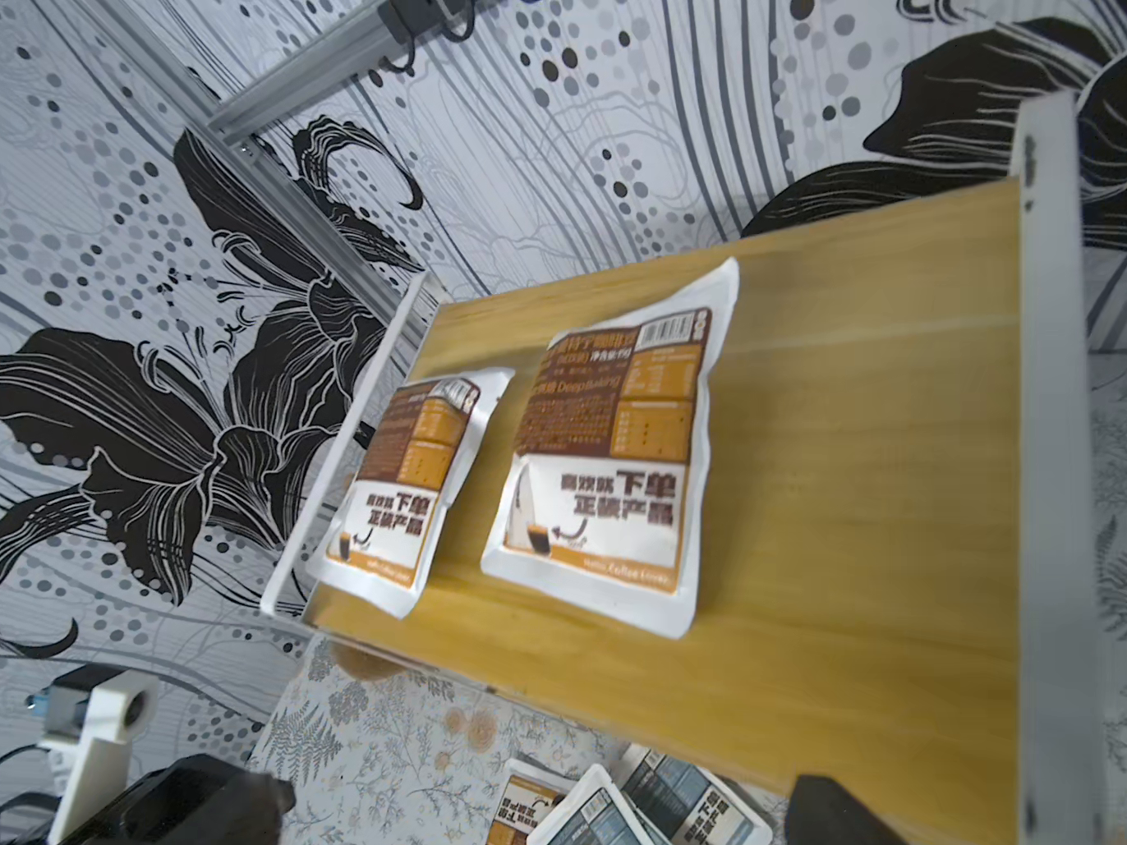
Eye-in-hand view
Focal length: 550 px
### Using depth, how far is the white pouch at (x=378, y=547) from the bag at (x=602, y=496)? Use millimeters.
approximately 110 mm

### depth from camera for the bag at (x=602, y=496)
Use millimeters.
approximately 194 mm

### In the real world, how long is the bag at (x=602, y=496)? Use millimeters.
approximately 111 mm

